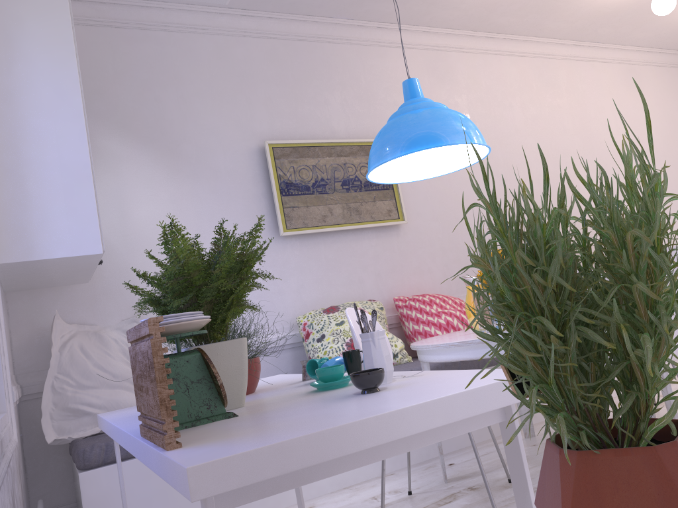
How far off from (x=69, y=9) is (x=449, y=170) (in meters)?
1.84

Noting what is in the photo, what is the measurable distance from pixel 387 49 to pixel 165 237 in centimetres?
353

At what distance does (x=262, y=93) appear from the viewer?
3.91 m

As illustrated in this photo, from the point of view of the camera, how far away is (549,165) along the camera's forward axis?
16.5ft

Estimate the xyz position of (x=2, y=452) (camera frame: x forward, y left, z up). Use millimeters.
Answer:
(1457, 835, -492)

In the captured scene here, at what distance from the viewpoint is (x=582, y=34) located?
5.26 meters

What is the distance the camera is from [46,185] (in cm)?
233

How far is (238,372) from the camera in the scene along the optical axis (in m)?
1.50

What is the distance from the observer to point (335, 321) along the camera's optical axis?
3.48m

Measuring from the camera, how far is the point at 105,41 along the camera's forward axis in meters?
3.50

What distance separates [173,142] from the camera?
357cm

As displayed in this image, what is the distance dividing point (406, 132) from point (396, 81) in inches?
85.4

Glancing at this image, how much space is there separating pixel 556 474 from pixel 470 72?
479 centimetres

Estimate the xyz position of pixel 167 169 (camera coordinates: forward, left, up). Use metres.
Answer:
(3.52, 1.03, 0.51)

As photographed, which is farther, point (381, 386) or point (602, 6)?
point (602, 6)

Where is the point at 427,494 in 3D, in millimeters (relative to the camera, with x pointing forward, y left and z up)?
(2522, -380, -1034)

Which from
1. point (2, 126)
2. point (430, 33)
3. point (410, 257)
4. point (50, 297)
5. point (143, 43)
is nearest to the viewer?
point (2, 126)

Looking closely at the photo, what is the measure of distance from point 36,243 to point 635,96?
5.57 meters

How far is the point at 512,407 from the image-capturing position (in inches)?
48.4

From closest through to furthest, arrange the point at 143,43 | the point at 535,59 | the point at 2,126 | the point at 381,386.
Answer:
the point at 381,386 < the point at 2,126 < the point at 143,43 < the point at 535,59

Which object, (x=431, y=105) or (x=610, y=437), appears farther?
(x=431, y=105)

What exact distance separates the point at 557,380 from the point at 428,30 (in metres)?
4.62

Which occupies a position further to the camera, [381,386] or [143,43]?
[143,43]
